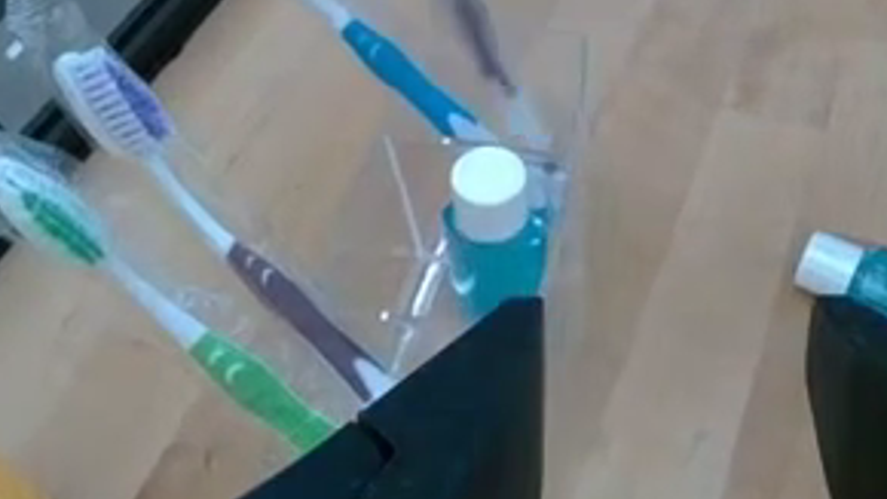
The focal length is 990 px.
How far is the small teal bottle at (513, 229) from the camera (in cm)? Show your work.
Actual size ≈ 3.0 cm
Edge pixels: (452, 236), (549, 226)
Size in pixels = √((549 - 452)² + (236 - 226)²) = 98 px
Distance from the camera = focal length · actual size / size in pixels = 990 · 3.0 / 98 = 30.3 cm
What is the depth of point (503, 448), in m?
0.080
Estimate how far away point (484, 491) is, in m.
0.074
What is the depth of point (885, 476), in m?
0.084
